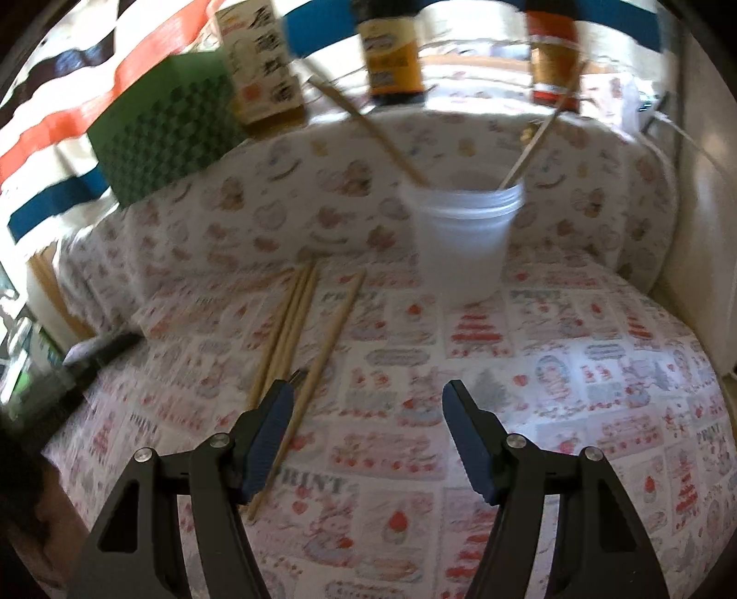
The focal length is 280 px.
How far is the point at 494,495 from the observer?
6.0 centimetres

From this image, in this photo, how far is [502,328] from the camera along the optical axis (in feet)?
0.68

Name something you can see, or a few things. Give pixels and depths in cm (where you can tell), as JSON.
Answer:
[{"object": "small dark-tipped utensil", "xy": [298, 377], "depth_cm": 20.6}, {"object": "striped backdrop", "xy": [55, 138]}, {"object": "green chequered box", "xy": [166, 129], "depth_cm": 17.7}, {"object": "translucent plastic cup", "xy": [465, 240], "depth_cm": 18.4}]

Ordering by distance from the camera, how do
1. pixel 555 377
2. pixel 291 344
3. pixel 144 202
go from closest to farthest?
pixel 555 377
pixel 291 344
pixel 144 202

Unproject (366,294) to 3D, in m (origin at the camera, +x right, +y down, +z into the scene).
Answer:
(-0.002, -0.015, 0.261)

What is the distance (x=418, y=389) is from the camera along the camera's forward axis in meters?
0.18

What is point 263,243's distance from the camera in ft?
0.98

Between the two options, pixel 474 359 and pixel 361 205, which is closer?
pixel 474 359

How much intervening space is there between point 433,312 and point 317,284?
12.2cm

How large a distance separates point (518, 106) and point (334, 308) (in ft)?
0.92

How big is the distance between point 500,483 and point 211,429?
0.667 feet

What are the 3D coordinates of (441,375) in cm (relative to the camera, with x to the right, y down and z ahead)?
(5.0, 4.5, 18.9)

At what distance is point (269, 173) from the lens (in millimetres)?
242

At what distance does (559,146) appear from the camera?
0.19m

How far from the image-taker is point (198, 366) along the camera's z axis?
229 mm

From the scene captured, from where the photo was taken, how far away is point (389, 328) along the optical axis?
228 mm

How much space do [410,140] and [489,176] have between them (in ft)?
0.26

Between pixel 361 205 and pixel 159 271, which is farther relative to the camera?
pixel 159 271
